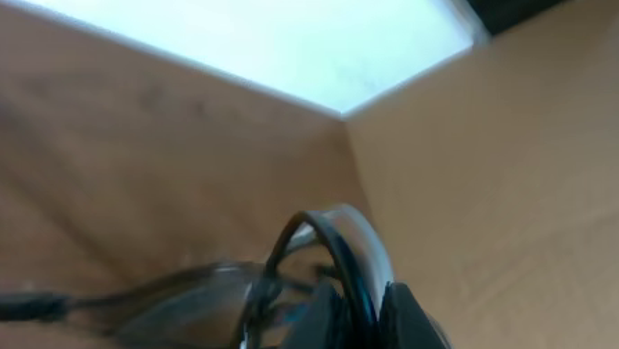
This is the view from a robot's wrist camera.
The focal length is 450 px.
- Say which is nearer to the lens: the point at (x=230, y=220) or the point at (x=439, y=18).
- the point at (x=230, y=220)
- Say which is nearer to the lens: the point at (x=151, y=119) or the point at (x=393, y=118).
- the point at (x=151, y=119)
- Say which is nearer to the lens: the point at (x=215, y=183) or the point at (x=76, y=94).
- the point at (x=76, y=94)
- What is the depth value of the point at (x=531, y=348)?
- 806 mm
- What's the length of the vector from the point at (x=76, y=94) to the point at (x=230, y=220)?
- 250 mm
